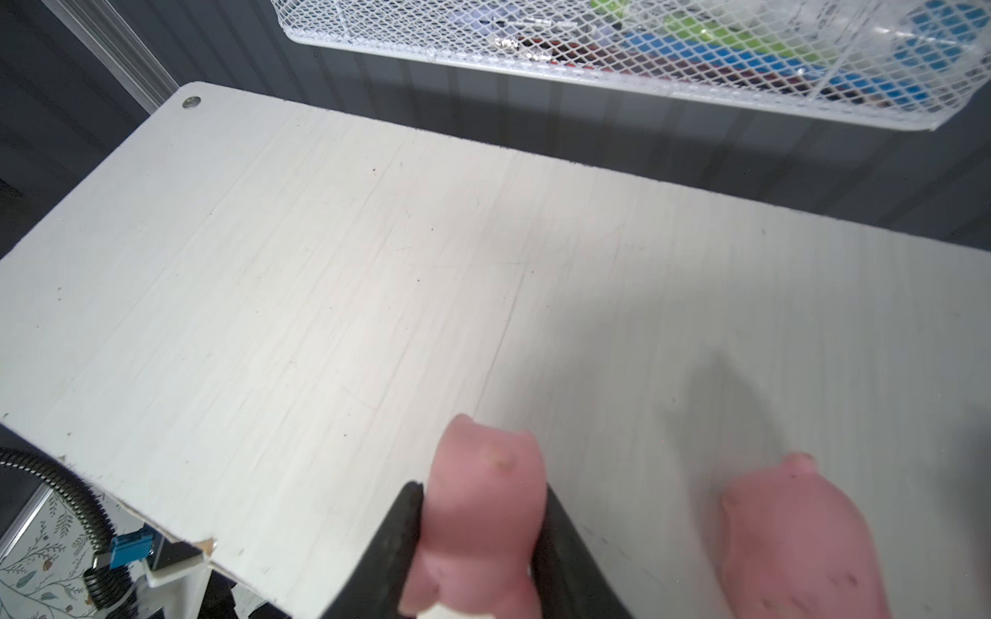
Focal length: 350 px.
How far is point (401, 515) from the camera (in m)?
0.079
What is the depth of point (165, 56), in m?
0.495
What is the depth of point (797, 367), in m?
0.124
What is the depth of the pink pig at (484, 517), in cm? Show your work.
Physical size ≈ 2.6 cm
Edges: (422, 514), (542, 520)
Size in the image = sqrt((542 - 422)^2 + (520 - 514)^2) = 120 px
Distance from the camera = focal length * physical size / size in the image = 350 * 2.6 / 120 = 7.6 cm
